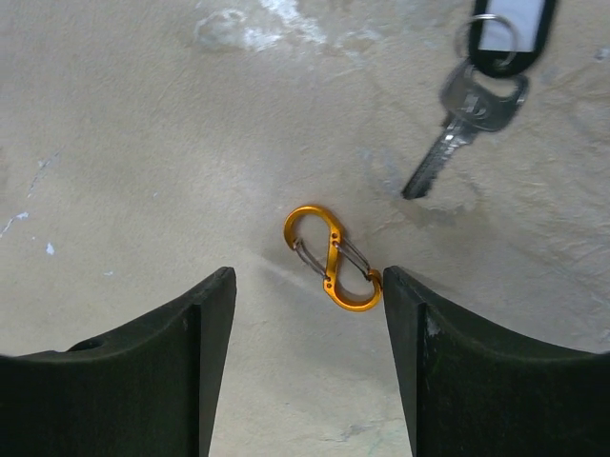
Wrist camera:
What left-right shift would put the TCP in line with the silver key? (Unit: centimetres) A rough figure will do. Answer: Right 5 centimeters
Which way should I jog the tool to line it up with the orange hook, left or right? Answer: Right
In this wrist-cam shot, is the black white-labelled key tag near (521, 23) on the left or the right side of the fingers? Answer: Right
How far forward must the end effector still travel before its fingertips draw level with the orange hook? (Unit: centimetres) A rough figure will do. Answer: 1 centimeter
